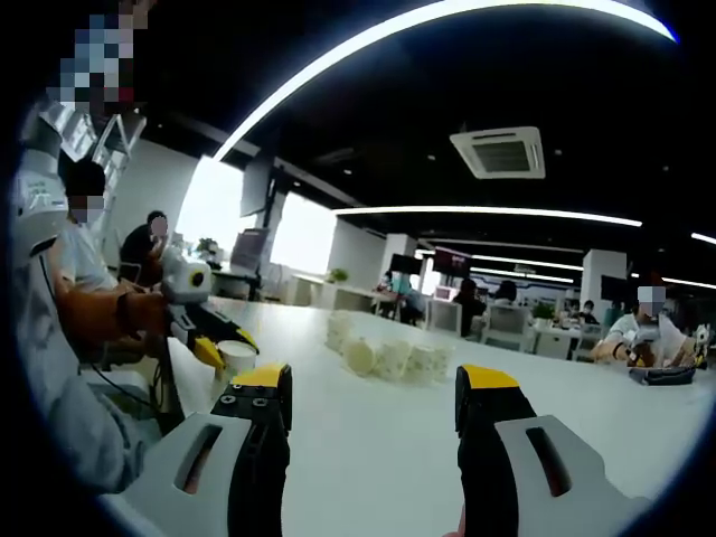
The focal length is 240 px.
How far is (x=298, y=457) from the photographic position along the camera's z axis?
7.17 inches

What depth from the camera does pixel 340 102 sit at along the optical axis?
239.6 centimetres

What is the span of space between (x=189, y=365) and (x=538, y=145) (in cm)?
275.6

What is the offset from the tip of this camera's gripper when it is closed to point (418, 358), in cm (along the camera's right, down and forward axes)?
(9.4, 15.4, 34.2)

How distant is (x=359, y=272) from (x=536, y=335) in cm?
501.9

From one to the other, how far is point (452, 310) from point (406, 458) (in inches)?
81.29

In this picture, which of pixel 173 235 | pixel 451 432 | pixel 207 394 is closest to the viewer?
pixel 207 394

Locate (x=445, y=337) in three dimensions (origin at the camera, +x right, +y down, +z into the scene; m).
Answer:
(0.379, 0.382, 1.101)

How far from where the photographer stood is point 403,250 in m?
6.014

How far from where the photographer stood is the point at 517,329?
6.412 feet

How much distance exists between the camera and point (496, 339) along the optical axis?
2.086 meters

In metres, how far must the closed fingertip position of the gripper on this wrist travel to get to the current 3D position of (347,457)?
0.190

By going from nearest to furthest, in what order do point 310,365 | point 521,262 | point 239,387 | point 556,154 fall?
1. point 239,387
2. point 310,365
3. point 556,154
4. point 521,262

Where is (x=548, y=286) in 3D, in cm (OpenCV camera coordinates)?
(432.9, 63.3, 453.1)

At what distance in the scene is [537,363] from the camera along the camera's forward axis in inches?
27.64

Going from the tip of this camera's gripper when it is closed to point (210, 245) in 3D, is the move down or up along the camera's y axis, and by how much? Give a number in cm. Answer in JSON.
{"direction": "up", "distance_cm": 23.5}

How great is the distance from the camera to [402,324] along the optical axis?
1.277 m

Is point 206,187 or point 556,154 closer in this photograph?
point 556,154

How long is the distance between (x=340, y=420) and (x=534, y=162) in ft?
9.301

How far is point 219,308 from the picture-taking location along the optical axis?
0.682 meters

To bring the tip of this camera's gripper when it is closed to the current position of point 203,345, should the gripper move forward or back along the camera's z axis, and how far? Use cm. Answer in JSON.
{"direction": "forward", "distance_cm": 8.8}

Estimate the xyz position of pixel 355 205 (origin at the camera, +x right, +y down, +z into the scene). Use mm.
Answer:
(-347, -1328, 5562)

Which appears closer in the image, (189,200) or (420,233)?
(189,200)

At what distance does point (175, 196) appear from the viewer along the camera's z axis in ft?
10.936

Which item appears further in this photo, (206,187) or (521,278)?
(521,278)

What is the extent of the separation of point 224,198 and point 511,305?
5.186 metres

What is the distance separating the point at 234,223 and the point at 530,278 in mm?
6909
